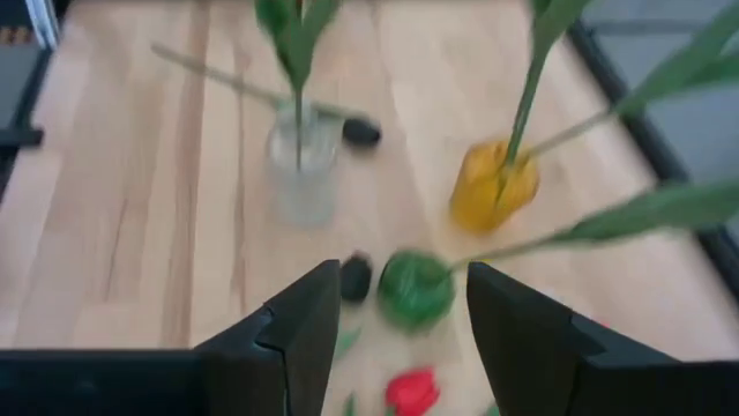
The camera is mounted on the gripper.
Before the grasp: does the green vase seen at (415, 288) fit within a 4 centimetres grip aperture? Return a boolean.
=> false
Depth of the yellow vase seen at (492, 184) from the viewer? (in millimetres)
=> 327 millimetres
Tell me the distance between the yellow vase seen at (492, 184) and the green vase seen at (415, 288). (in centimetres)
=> 11.6 centimetres
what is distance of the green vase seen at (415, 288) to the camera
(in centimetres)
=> 29.3 centimetres
